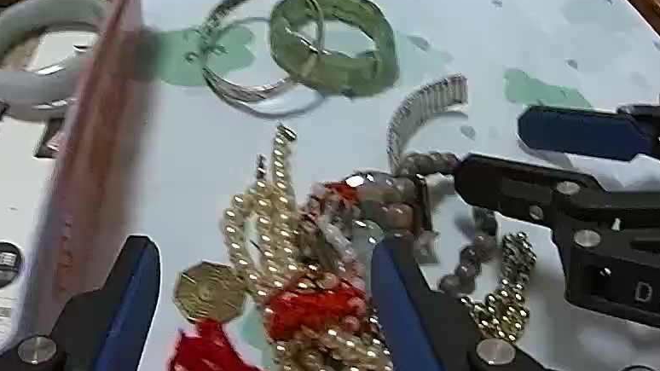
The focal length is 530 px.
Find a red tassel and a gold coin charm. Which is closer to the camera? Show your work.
Red tassel: pixel (206, 359), depth: about 13.8 cm
Gold coin charm: pixel (206, 290), depth: about 16.1 cm
Depths: 13.8 < 16.1
Answer: red tassel
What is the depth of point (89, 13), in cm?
24.5
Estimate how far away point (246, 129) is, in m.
0.214
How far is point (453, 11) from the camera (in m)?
0.285
